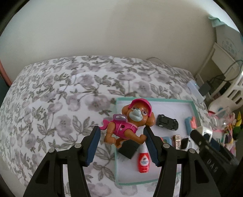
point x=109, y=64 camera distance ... 39 centimetres
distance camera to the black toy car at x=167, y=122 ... 24 centimetres
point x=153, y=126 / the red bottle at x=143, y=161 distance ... 11 centimetres
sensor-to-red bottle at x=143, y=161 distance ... 19 centimetres
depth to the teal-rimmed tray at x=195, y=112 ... 26 centimetres
